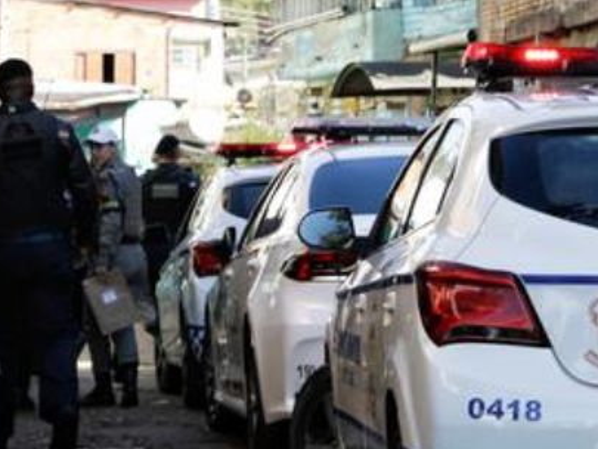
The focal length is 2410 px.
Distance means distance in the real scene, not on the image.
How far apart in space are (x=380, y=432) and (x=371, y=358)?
1.05 ft

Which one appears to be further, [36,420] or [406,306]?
[36,420]

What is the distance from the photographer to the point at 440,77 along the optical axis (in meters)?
27.6

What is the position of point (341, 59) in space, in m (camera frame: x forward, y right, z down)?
(37.43, 0.66, -2.56)

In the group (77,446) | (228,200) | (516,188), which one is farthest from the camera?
(228,200)

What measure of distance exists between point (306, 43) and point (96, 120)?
54.9 feet

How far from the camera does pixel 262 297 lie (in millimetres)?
11457

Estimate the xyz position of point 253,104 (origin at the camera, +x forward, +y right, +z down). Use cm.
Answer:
(6871, -131, -344)

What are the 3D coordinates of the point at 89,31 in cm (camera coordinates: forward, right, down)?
(7706, -672, -618)

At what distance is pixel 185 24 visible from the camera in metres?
77.7

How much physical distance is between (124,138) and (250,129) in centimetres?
480

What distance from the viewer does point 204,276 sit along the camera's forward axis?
1525 cm

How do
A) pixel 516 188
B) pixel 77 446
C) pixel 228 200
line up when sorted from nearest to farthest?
pixel 516 188 < pixel 77 446 < pixel 228 200

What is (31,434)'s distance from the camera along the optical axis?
45.2 feet

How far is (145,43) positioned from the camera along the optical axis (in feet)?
254

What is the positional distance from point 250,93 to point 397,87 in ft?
128

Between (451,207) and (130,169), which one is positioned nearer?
(451,207)

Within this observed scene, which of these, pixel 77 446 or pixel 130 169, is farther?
pixel 130 169

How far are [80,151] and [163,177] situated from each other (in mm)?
9150

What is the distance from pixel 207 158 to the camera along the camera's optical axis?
52.6 metres

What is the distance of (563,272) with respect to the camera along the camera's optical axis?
21.6 feet

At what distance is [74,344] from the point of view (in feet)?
40.0

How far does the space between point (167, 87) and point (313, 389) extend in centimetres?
6834
